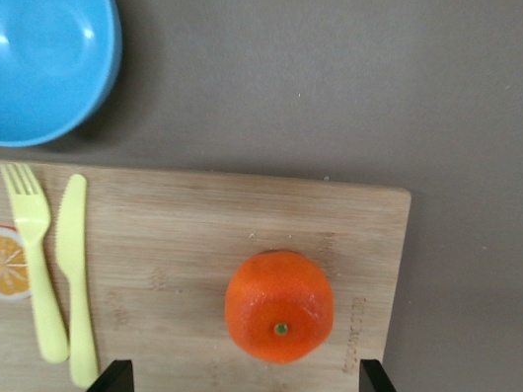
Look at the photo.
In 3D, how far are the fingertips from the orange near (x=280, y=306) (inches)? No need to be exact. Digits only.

3

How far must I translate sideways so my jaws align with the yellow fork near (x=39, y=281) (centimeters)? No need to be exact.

left by 16

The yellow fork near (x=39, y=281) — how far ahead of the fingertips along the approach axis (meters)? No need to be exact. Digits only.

0.12

